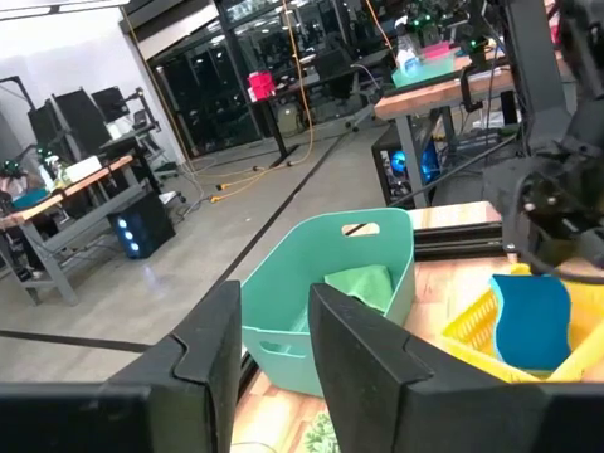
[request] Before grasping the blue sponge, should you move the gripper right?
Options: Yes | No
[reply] Yes
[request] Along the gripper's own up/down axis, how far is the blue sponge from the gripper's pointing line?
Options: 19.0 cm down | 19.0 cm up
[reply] 19.0 cm down
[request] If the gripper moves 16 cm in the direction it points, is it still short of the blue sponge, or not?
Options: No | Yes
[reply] Yes
